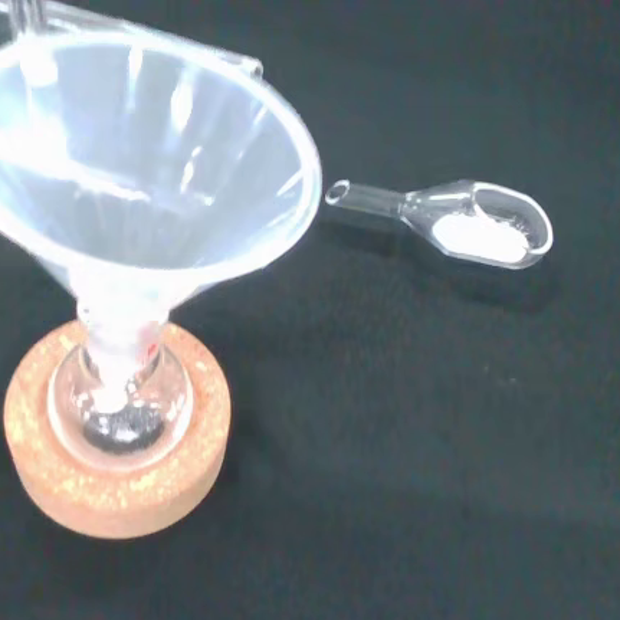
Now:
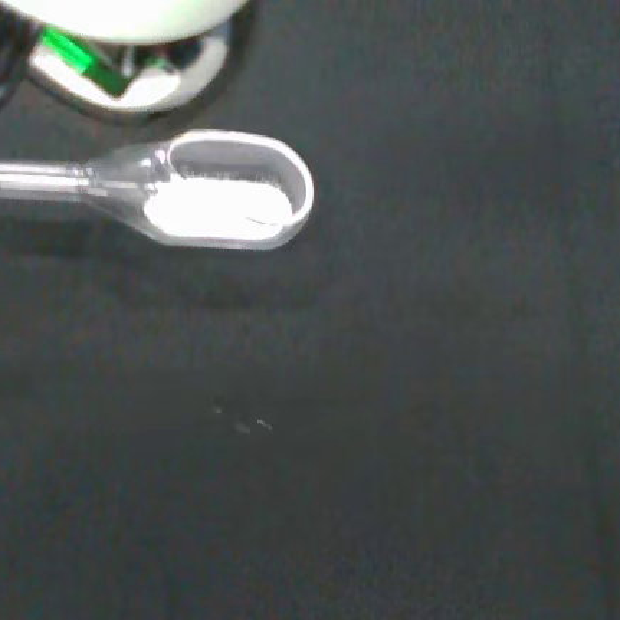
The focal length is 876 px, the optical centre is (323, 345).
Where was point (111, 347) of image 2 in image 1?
[413, 317]
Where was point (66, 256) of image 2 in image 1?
[380, 255]
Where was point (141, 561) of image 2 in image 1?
[441, 453]
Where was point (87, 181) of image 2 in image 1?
[401, 205]
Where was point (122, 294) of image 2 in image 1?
[418, 284]
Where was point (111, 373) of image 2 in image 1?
[414, 333]
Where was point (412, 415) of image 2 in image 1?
[609, 390]
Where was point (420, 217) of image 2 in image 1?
[610, 266]
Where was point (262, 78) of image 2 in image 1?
[502, 159]
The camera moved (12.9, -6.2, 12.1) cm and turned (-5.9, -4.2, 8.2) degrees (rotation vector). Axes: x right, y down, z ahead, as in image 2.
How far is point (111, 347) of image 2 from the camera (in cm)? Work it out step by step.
In image 1: (413, 317)
Lens distortion: small
Without the rotation = (413, 317) rotated by (5.9, 4.2, -8.2) degrees = (468, 208)
Disparity in x = 468 - 111 = 357 px
Pixels from centre = 468 - 323 = 145 px
Depth = (focal length · move right - pixels from centre · move ahead) / disparity = (876 · 12.9 - 145 · 12.1) / 357 = (11300.4 - 1754.5) / 357 = 9545.9 / 357 = 26.7 cm
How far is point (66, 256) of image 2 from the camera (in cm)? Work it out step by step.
In image 1: (380, 255)
Lens distortion: small
Without the rotation = (380, 255) rotated by (5.9, 4.2, -8.2) degrees = (426, 150)
Disparity in x = 426 - 66 = 360 px
Pixels from centre = 426 - 323 = 103 px
Depth = (focal length · move right - pixels from centre · move ahead) / disparity = (876 · 12.9 - 103 · 12.1) / 360 = (11300.4 - 1246.3) / 360 = 10054.1 / 360 = 27.9 cm
